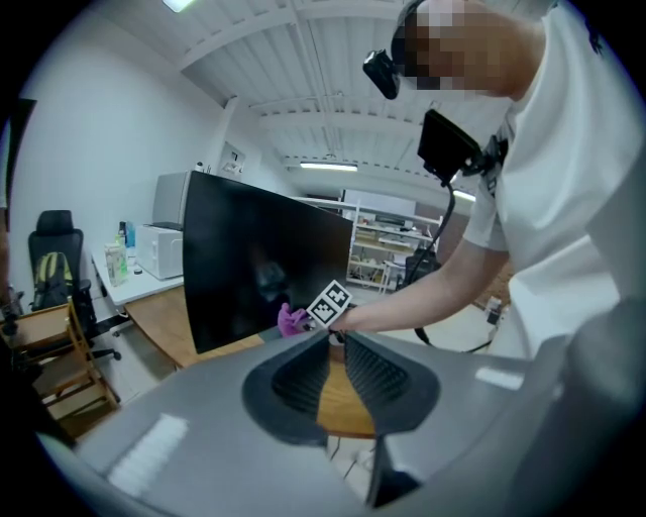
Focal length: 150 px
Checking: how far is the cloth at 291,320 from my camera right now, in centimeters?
The camera is 41.9 cm from the cloth at 291,320.
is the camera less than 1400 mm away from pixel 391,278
no
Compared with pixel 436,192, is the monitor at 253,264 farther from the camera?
no
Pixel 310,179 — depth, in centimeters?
It's about 346.3 cm away.
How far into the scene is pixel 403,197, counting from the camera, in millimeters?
The depth is 3229 mm.
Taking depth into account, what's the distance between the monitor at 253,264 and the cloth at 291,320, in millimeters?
Straight line: 207 mm.
